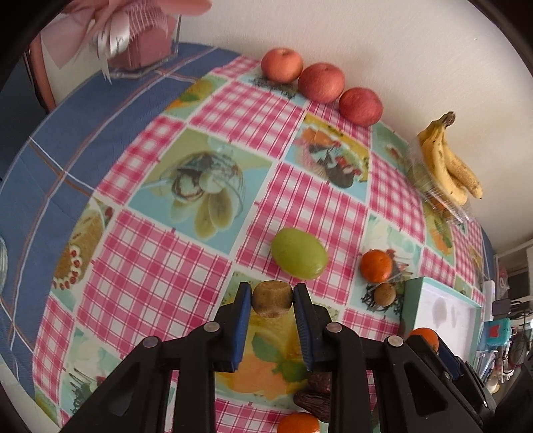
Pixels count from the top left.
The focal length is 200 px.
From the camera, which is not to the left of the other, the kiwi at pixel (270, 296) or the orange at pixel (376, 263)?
The orange.
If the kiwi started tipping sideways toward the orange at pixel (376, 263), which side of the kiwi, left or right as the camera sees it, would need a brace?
Right.
